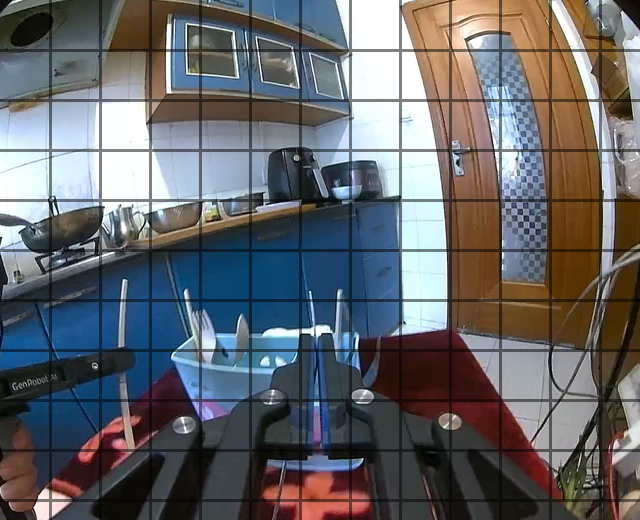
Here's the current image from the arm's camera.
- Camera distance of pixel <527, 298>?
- 1.162 m
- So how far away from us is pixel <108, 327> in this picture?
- 0.537 m
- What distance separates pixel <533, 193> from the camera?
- 1.044 m
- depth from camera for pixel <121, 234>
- 0.867 m
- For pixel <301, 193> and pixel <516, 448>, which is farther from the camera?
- pixel <301, 193>
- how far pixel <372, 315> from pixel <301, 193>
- 0.698 m
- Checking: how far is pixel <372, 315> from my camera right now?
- 1.422 m
